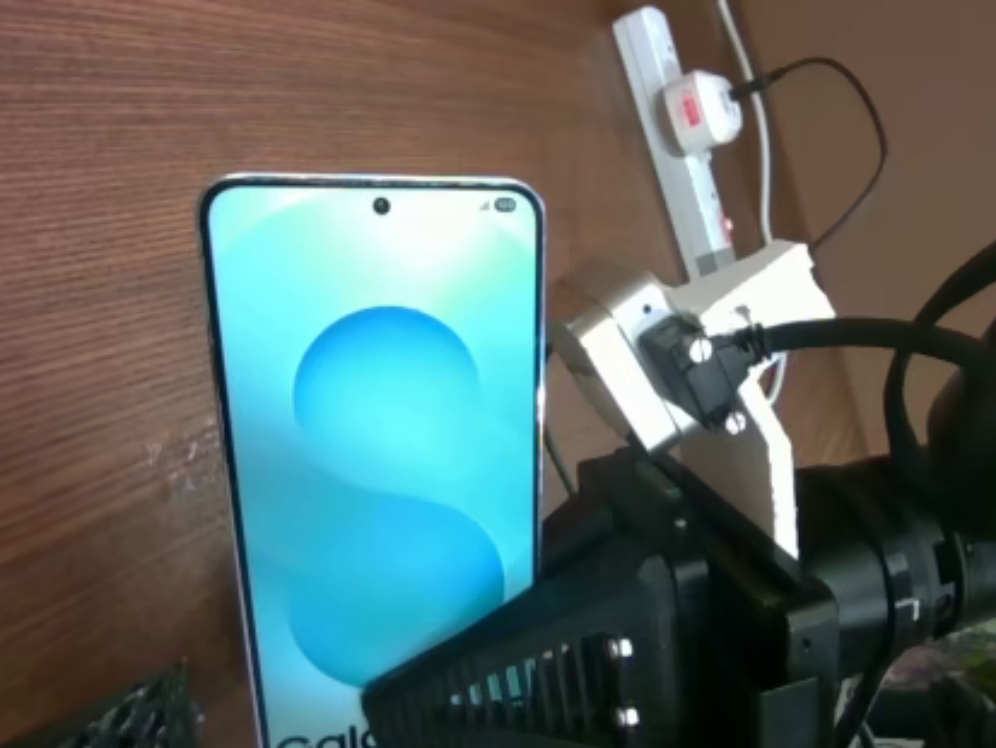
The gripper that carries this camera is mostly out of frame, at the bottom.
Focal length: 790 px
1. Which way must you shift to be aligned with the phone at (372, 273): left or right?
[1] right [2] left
[2]
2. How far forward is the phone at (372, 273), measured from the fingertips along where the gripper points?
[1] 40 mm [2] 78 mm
[2]
